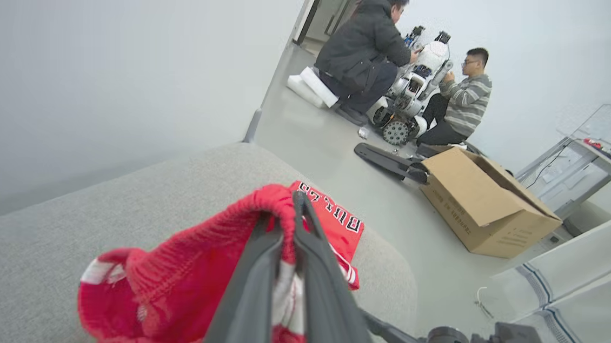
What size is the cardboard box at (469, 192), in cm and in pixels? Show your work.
Actual span ≈ 88.7 cm
Edge pixels: (431, 157), (528, 247)
Span in pixels = √((528 − 431)² + (247 − 157)²) = 132 px
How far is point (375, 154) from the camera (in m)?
2.169
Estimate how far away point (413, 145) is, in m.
3.110
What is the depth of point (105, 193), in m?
0.365
